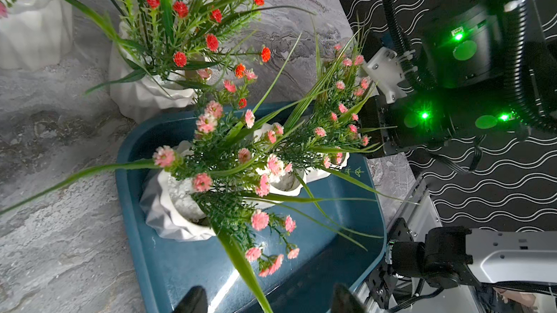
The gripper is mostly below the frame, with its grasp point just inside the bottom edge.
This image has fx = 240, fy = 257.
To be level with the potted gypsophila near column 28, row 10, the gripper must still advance 14.0 cm.
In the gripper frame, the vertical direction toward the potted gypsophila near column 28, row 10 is up.
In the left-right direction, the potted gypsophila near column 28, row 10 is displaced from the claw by 17.7 cm left.
